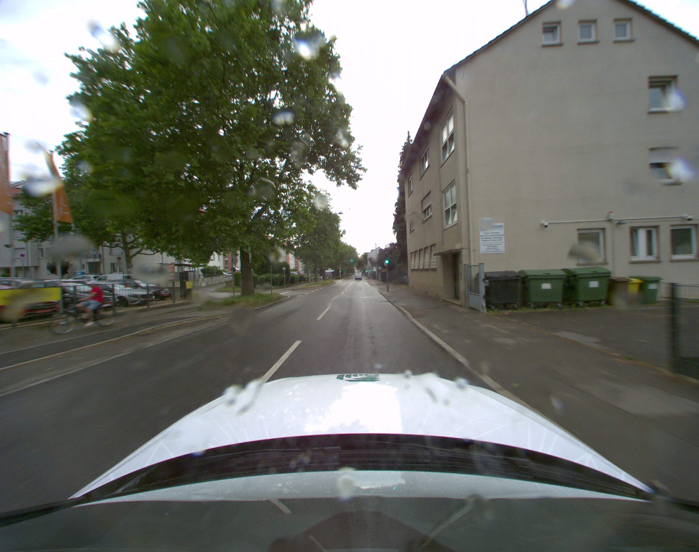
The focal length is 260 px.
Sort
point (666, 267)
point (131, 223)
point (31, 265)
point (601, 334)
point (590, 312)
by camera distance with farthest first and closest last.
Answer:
point (31, 265)
point (131, 223)
point (666, 267)
point (590, 312)
point (601, 334)

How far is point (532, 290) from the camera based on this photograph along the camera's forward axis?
9587 millimetres

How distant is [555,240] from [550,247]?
0.33m

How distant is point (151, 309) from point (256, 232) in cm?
719

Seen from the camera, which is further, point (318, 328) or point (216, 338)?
point (318, 328)

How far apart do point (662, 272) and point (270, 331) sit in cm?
1515

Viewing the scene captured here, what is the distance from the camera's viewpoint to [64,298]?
34.8 feet

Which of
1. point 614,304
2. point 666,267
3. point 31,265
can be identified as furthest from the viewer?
point 31,265

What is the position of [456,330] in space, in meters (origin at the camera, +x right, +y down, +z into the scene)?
(2.66, 1.46, 6.84)

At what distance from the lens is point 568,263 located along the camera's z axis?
10592 mm

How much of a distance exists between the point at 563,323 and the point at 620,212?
7.20 m

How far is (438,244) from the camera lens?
1380 centimetres

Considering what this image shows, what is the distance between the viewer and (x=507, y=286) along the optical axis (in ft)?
31.5

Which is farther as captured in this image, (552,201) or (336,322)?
(552,201)

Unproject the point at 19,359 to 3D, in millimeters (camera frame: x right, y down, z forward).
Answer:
(-7050, 1762, 5510)

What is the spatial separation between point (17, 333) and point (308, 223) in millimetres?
17425

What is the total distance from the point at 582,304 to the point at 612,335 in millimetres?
4717

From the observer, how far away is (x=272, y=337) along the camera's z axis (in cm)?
665

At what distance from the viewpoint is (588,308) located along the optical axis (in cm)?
926

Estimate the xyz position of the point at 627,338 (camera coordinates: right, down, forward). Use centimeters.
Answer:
(567, 131, 543)

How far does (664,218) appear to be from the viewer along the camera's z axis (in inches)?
412

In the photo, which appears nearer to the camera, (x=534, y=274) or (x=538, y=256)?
(x=534, y=274)

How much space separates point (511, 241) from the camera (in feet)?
35.0
